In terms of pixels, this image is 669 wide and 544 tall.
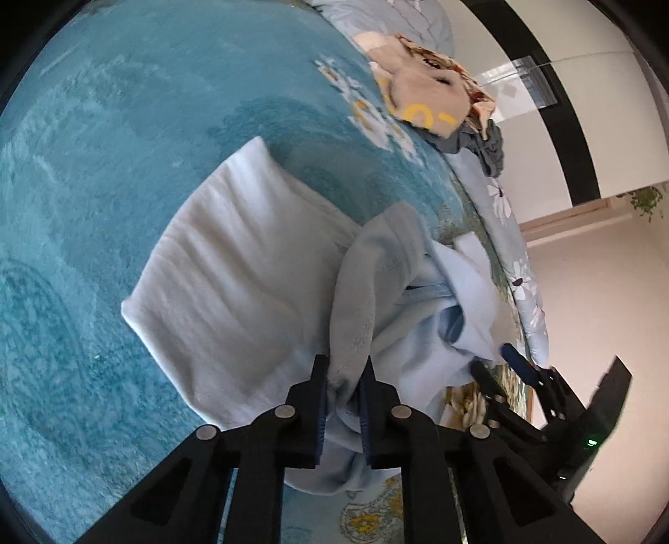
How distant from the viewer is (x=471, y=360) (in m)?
0.220

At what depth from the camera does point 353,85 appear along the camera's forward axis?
283mm

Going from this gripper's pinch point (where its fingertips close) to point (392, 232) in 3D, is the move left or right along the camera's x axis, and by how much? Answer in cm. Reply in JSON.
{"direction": "right", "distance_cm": 2.9}

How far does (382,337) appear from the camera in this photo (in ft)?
0.471

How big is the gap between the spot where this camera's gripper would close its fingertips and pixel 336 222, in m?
0.083

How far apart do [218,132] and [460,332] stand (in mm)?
221

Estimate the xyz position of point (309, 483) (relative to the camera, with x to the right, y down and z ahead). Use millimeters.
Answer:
(-15, 100, 108)

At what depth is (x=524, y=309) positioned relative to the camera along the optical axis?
0.704m

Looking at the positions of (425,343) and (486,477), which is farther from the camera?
(425,343)

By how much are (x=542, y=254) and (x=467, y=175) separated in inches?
120.20

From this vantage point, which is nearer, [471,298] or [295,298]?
[295,298]

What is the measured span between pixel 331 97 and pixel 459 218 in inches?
12.26

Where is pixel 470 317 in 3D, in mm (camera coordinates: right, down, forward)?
(107, 19, 188)

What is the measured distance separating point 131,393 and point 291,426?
6.7cm

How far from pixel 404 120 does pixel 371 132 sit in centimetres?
13.2

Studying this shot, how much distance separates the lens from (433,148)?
442 mm

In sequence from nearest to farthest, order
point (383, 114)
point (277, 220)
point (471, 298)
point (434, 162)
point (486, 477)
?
1. point (486, 477)
2. point (277, 220)
3. point (471, 298)
4. point (383, 114)
5. point (434, 162)

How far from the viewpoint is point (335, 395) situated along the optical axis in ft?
0.333

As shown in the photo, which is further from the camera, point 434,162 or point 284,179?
point 434,162

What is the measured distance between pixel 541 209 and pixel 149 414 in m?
2.162

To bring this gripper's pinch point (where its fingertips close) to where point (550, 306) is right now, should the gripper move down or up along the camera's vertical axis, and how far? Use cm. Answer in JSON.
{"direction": "down", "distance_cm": 9.5}

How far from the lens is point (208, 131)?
118 mm

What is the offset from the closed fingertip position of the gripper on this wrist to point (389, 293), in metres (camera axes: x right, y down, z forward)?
(0.027, -0.035, 0.002)

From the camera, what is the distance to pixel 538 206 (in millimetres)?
1385

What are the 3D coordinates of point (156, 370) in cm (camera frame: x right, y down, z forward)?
(-7.4, 3.1, 8.1)

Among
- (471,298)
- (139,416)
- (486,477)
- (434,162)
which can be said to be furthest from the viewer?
(434,162)

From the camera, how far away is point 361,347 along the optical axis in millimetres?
107
